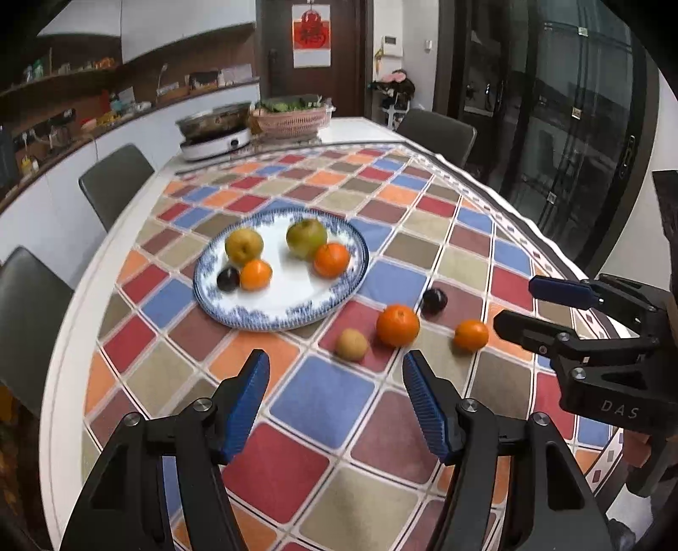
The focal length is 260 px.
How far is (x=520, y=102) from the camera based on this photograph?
0.902 metres

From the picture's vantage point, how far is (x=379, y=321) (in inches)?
9.10

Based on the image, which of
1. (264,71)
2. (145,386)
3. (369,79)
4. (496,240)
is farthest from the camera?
(369,79)

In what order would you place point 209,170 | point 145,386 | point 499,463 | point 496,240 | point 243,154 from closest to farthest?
point 499,463 < point 145,386 < point 496,240 < point 209,170 < point 243,154

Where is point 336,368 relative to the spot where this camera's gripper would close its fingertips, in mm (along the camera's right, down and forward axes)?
(0, 37, 93)

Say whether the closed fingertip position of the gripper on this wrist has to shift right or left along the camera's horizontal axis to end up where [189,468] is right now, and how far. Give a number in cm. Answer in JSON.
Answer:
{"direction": "left", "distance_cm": 3.8}

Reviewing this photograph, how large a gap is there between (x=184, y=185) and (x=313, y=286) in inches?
19.89

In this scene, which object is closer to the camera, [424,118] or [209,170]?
[209,170]

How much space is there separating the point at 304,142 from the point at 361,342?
71.6cm

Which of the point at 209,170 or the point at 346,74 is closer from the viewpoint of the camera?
the point at 209,170

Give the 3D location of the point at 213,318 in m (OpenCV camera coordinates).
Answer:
(-0.134, 0.033, 0.260)

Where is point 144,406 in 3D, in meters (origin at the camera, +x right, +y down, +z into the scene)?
(-0.187, 0.115, 0.184)

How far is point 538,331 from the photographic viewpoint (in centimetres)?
10.6

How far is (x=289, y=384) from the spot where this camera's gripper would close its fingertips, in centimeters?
10.4

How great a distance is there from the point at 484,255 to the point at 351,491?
1.110ft

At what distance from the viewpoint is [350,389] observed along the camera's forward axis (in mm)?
209

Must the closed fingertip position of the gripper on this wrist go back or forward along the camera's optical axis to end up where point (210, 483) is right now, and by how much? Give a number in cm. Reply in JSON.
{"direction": "back", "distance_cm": 8.5}

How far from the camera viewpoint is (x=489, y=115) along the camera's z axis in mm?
1595

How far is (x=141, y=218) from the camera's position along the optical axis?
17.15 inches

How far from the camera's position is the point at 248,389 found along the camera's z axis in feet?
0.295

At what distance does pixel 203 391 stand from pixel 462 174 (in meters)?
0.679

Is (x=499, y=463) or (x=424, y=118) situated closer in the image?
(x=499, y=463)

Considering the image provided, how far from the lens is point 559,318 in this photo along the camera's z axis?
9.91 inches

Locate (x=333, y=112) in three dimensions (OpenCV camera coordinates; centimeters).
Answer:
(-2.8, -163.3, 202.0)

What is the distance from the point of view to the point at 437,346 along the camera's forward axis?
236mm

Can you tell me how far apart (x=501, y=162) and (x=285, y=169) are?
1.433 meters

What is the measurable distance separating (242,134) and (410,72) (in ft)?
6.108
